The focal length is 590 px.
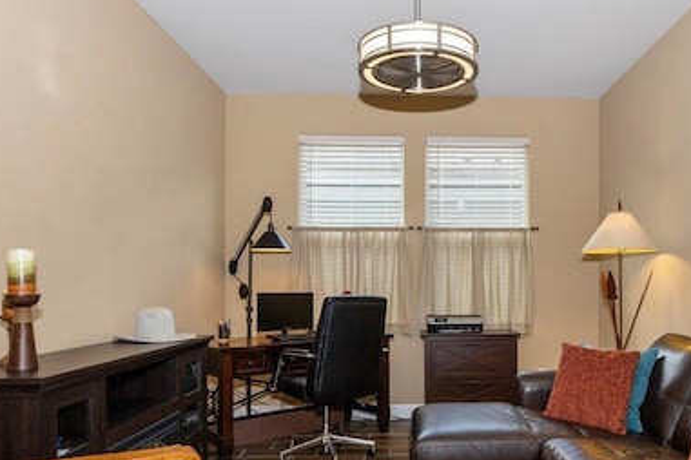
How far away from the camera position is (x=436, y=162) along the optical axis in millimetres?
5140

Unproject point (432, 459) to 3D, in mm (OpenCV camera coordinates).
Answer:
(400, 1046, 2607)

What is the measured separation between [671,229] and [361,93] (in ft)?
9.05

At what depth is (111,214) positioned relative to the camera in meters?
3.29

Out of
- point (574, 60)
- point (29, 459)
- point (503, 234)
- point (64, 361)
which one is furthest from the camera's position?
point (503, 234)

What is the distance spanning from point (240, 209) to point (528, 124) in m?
2.61

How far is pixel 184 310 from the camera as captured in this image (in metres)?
4.25

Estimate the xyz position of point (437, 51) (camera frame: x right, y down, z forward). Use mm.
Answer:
(396, -741, 2500)

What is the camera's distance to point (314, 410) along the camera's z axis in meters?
4.62

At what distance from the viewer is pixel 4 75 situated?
2.52 metres

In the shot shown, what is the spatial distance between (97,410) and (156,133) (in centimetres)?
205

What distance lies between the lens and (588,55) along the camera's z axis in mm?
4133

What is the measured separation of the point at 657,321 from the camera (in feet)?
12.3

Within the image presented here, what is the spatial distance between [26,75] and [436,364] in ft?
10.6

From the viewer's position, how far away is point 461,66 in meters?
2.75

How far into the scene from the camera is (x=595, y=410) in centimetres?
280

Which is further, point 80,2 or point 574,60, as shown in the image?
point 574,60

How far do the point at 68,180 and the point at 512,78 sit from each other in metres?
3.27

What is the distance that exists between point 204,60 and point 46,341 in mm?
2560

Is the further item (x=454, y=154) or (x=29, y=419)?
(x=454, y=154)

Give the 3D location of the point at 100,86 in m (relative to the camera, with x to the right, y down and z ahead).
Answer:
(-1.21, -0.72, 3.25)

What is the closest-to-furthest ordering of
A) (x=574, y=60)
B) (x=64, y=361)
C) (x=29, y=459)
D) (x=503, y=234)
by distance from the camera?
(x=29, y=459) → (x=64, y=361) → (x=574, y=60) → (x=503, y=234)

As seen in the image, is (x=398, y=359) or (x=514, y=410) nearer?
(x=514, y=410)
